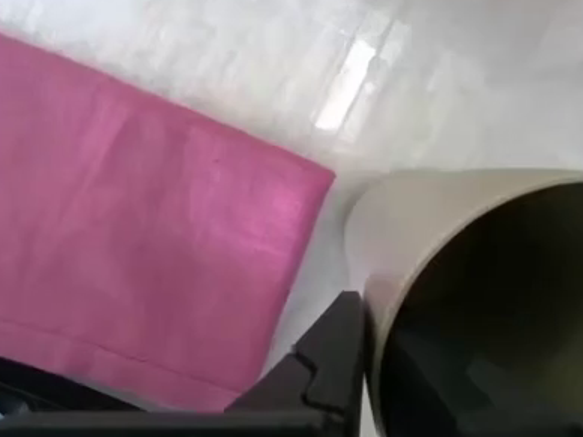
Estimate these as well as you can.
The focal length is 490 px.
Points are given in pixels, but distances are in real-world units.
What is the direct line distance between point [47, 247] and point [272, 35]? 123 millimeters.
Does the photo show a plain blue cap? No.
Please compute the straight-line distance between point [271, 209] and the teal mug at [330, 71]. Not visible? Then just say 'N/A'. N/A
